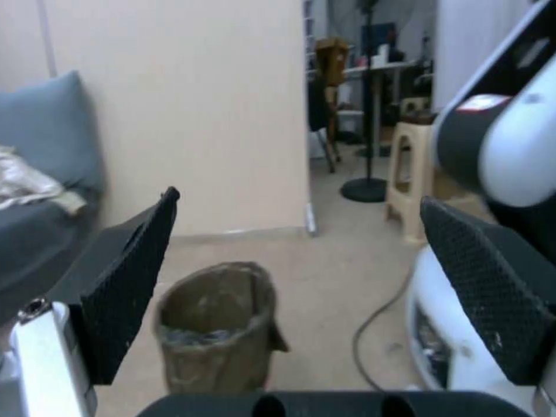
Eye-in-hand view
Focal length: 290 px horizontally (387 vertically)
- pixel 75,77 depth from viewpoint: 4.3 feet.
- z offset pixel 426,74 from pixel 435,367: 11.5 feet.
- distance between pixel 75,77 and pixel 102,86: 0.4 feet.
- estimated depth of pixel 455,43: 5.1 feet.
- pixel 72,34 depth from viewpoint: 4.5 feet.
